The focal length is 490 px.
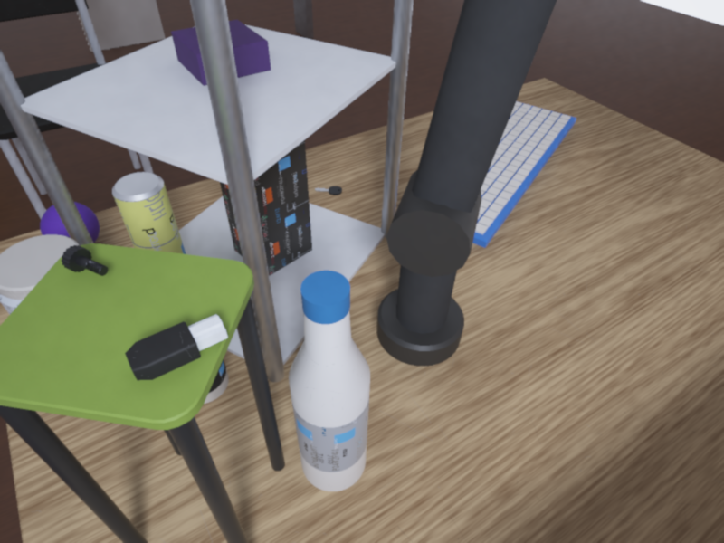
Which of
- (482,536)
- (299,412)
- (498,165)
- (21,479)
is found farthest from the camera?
(498,165)

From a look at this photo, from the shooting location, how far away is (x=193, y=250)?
25.79 inches

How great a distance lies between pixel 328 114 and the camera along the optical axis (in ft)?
1.420

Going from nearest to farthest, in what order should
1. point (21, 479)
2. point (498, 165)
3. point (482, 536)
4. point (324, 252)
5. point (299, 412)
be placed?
point (299, 412) → point (482, 536) → point (21, 479) → point (324, 252) → point (498, 165)

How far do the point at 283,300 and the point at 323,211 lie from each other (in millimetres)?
182

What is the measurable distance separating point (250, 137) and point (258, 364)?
18.7cm

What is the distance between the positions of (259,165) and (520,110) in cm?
71.9

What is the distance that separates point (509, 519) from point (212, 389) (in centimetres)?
29.9

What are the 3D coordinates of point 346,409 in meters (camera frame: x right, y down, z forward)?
(-0.011, 0.097, 0.345)

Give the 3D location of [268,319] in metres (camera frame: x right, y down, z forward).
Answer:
(-0.085, 0.044, 0.448)

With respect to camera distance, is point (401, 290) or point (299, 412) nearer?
point (299, 412)

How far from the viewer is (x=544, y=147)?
840 millimetres

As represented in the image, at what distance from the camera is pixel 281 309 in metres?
0.584

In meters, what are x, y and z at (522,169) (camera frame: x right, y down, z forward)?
(0.258, -0.164, 0.790)

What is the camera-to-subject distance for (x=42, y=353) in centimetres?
23.8

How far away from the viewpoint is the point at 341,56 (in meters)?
0.528

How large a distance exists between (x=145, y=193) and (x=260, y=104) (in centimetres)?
17.0

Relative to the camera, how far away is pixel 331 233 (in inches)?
26.95

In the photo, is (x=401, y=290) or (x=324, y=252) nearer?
(x=401, y=290)

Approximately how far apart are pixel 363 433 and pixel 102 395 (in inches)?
8.70

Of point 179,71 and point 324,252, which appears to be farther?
point 324,252

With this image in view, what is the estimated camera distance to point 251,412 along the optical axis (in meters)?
0.492

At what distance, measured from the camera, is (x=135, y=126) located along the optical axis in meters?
0.411
